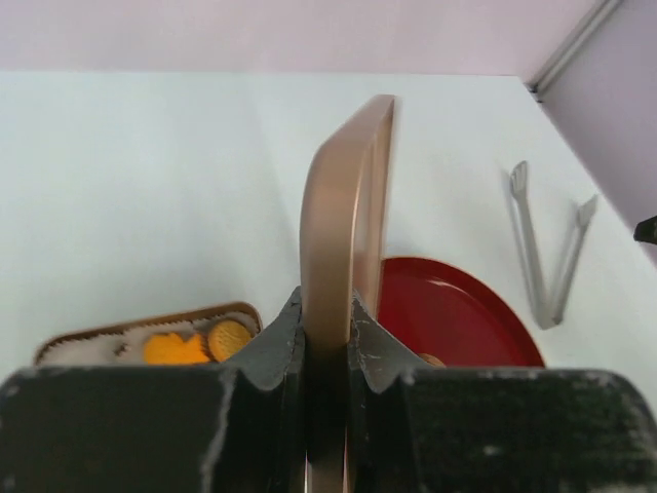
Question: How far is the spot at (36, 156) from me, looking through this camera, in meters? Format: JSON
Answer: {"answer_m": 0.450}

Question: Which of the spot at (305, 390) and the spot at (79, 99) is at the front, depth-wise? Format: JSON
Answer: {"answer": "spot at (305, 390)"}

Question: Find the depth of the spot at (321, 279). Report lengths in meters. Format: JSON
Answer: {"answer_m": 0.091}

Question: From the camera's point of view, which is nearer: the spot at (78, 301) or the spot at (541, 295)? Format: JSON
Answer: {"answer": "spot at (78, 301)"}

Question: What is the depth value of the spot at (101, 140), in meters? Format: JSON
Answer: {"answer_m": 0.484}

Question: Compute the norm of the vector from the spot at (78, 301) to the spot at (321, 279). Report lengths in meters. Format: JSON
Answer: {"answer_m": 0.389}

